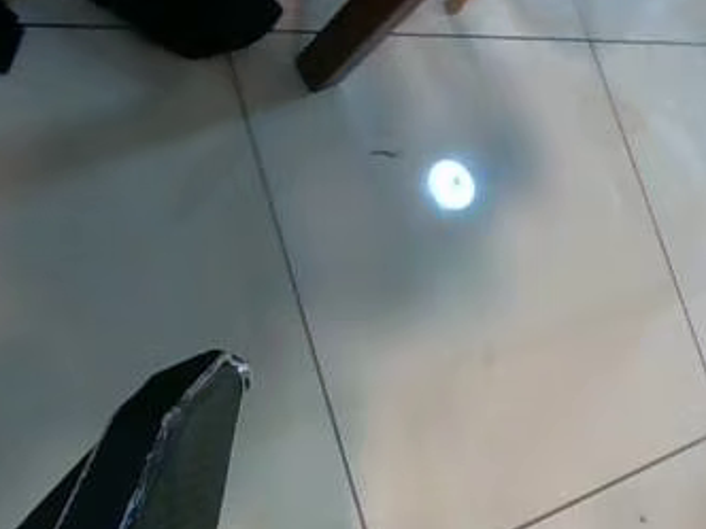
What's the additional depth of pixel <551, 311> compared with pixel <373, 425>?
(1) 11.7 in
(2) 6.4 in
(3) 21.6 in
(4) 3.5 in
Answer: 2
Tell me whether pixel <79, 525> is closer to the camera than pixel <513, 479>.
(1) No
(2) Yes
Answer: 2
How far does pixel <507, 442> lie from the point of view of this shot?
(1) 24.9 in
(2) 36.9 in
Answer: 2
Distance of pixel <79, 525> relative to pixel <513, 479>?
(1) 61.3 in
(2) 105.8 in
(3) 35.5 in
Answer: 3
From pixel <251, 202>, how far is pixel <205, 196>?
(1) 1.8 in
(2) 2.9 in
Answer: 1
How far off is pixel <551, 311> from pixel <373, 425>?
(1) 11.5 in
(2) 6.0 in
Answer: 1
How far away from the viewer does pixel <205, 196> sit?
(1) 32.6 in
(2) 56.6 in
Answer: 1
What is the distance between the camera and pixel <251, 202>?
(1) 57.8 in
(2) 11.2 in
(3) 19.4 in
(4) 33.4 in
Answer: 4
